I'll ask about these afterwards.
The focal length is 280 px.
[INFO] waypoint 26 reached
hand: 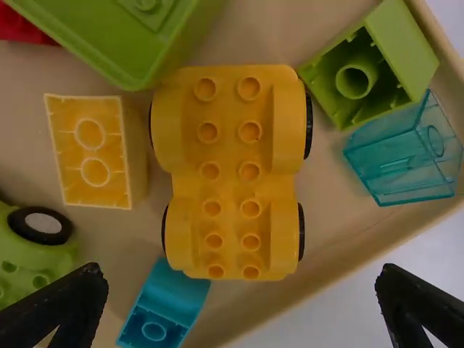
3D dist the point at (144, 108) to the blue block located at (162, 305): 10 cm
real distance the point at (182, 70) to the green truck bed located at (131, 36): 2 cm
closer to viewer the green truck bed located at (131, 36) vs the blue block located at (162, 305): the green truck bed
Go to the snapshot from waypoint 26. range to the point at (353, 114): 12 cm
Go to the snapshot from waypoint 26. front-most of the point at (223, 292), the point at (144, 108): the point at (144, 108)
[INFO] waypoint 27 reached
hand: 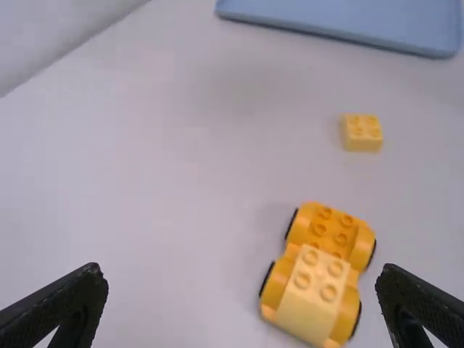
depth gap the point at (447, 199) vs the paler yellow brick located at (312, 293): 8 cm
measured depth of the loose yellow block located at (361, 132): 27 cm
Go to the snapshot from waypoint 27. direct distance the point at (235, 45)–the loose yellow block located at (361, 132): 24 cm
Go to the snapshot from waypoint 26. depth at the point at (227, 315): 17 cm
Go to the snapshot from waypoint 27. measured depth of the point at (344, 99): 33 cm
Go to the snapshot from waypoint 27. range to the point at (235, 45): 41 cm
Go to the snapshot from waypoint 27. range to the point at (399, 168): 27 cm
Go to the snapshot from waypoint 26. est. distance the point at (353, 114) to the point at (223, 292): 12 cm
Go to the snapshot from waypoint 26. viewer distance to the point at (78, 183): 12 cm
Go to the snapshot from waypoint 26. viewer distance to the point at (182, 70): 11 cm
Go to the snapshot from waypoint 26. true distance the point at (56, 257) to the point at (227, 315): 10 cm
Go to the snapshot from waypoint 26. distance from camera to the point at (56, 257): 14 cm
